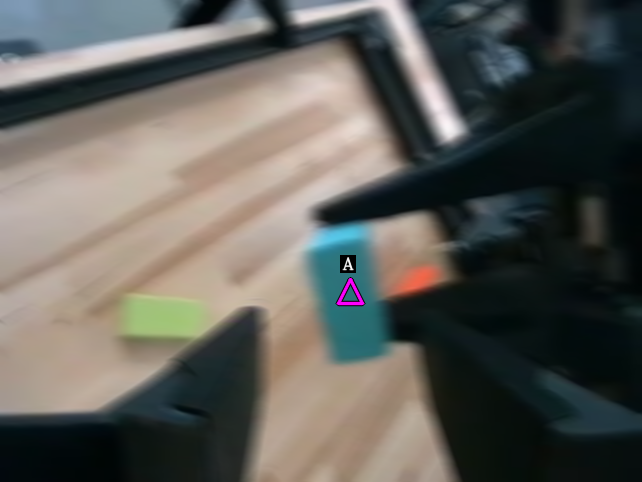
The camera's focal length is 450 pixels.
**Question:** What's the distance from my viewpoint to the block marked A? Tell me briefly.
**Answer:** About 10.8 cm.

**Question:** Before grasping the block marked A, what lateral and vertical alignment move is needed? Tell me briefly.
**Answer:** Move 0.1 cm left and 1.0 cm up to align with the block marked A.

